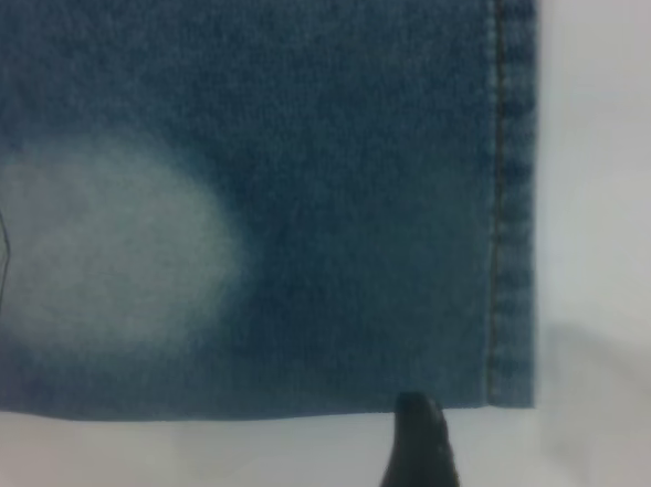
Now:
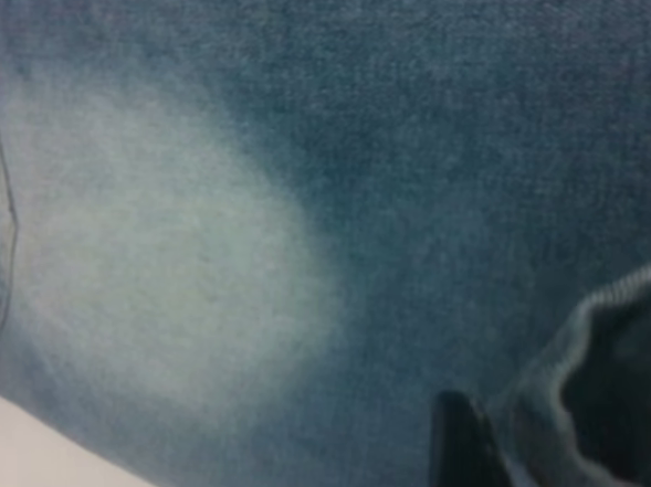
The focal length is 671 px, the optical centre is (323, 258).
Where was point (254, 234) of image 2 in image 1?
[186, 221]
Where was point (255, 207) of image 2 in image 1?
[185, 203]
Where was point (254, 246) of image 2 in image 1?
[187, 229]
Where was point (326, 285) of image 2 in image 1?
[237, 242]
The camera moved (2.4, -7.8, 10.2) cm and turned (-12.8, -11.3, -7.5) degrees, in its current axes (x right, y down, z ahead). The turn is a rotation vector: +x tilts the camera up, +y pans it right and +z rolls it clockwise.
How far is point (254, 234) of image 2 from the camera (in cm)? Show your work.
In image 1: (186, 221)
Lens distortion: small
With the camera's turn undone = (186, 221) rotated by (12.8, 11.3, 7.5) degrees = (334, 59)
Disparity in y = 59 − 234 = -175 px
Pixels from centre = 59 − 258 = -199 px
Depth = (focal length × move down − pixels from centre × move ahead) ÷ disparity = (671 × (-7.8) − (-199) × 10.2) ÷ (-175) = (-5233.8 − (-2029.8)) ÷ (-175) = -3204 ÷ (-175) = 18.3 cm
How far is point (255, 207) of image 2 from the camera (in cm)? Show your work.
In image 1: (185, 203)
Lens distortion: small
With the camera's turn undone = (185, 203) rotated by (12.8, 11.3, 7.5) degrees = (335, 40)
Disparity in y = 40 − 207 = -167 px
Pixels from centre = 40 − 258 = -218 px
Depth = (focal length × move down − pixels from centre × move ahead) ÷ disparity = (671 × (-7.8) − (-218) × 10.2) ÷ (-167) = (-5233.8 − (-2223.6)) ÷ (-167) = -3010.2 ÷ (-167) = 18.0 cm
